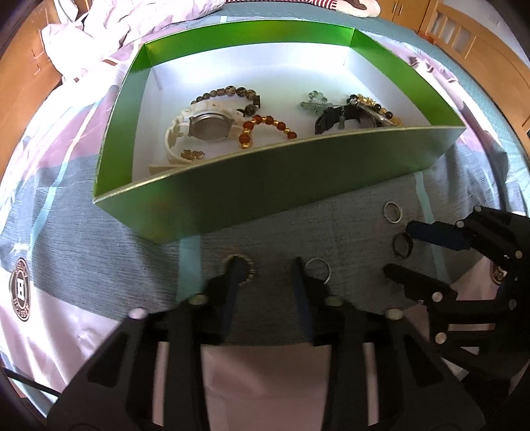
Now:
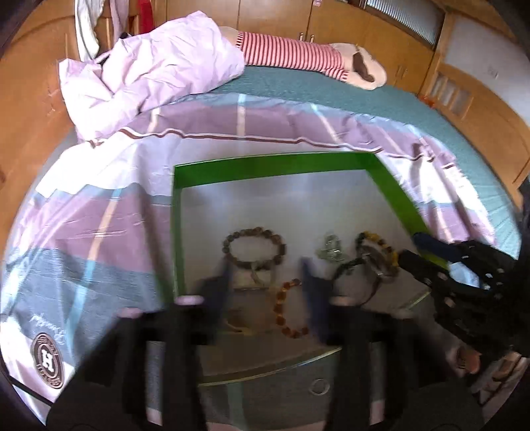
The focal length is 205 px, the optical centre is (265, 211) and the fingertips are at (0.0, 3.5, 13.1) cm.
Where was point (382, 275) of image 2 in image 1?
[382, 120]
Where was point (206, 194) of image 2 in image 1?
[179, 73]
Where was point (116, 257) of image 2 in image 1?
[86, 147]
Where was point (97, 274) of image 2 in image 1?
[68, 171]
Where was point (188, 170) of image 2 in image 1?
[157, 46]
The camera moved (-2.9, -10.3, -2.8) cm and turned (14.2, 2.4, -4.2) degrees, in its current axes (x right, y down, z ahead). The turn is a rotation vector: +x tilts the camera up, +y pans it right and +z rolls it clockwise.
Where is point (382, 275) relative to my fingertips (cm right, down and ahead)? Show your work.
Match in image 1: (382, 120)
Lens distortion: too large to triangulate
Estimated depth: about 18.9 cm
Right of the camera: about 12.7 cm
Down from the camera: about 6.9 cm
From the fingertips = (right, down, depth) - fingertips = (12.7, 6.9, 18.9) - (0.0, 3.5, 13.1) = (12.7, 3.4, 5.8) cm
Would closing now pinch that exact spot? no
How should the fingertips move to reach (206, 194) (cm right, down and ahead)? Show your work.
Match in image 1: (179, 73)
Lens distortion: too large to triangulate
Estimated depth: about 23.9 cm
Right of the camera: about -7.1 cm
Down from the camera: about -2.1 cm
From the fingertips = (right, down, depth) - fingertips = (-7.1, -2.1, 23.9) - (0.0, 3.5, 13.1) = (-7.1, -5.6, 10.8) cm
Would closing now pinch that exact spot? no
